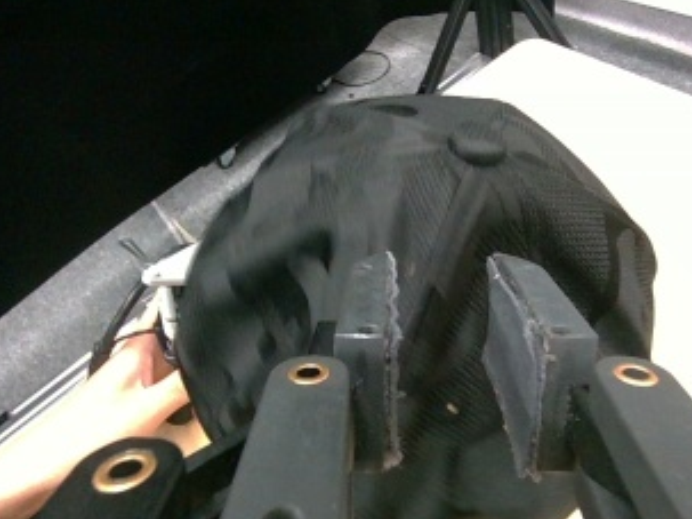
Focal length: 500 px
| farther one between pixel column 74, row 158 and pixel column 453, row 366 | pixel column 74, row 158 |
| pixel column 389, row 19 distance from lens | 64 inches |
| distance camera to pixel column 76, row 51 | 46 inches |
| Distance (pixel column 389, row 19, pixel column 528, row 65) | 48 inches |
